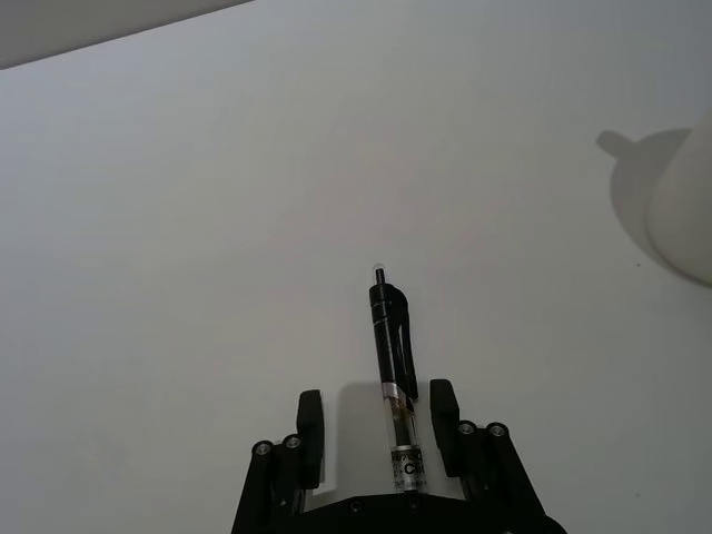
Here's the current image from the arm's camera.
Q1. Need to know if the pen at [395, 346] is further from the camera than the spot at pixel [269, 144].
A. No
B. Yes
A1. A

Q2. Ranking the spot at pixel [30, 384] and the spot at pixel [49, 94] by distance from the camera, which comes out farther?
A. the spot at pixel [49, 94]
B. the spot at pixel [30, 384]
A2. A

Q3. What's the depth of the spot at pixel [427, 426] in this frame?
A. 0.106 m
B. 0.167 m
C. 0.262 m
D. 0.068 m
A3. B

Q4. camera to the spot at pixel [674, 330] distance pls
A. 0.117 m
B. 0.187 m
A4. B

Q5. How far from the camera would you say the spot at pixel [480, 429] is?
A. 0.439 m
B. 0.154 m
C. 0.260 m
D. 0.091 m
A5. B

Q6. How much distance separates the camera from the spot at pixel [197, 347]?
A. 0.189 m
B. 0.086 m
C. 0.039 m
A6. A

